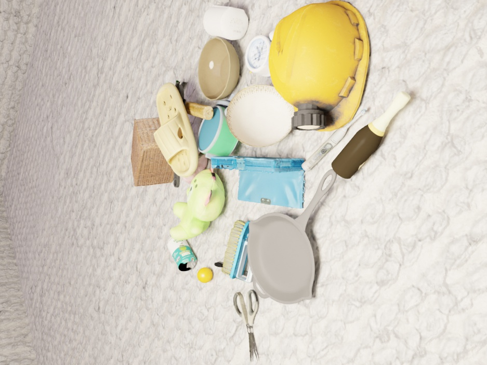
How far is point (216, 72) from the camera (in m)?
1.157
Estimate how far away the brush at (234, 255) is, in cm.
109.7
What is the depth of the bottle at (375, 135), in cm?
82.8
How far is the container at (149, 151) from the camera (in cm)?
135.6
